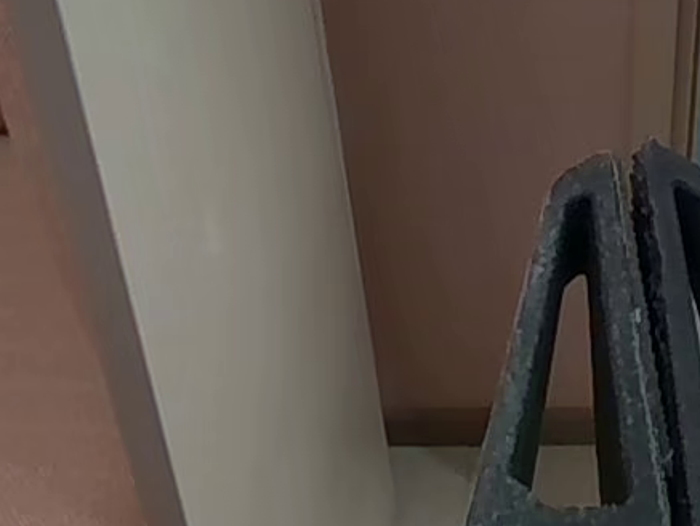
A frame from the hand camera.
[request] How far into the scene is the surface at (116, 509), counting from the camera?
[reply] 515 millimeters
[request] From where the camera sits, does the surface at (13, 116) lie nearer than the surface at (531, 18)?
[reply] yes
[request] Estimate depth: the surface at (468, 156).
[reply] 914 millimeters
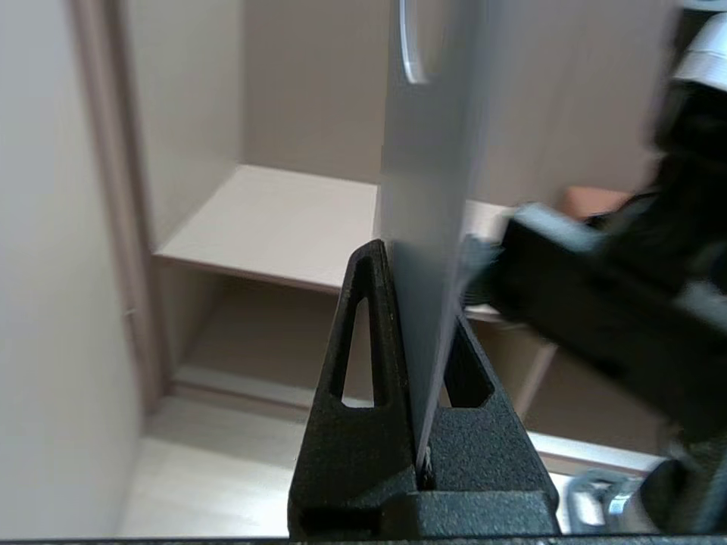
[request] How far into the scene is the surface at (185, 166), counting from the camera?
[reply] 971 millimeters
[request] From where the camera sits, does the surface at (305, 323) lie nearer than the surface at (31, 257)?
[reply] no
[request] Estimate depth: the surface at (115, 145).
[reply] 713 millimeters
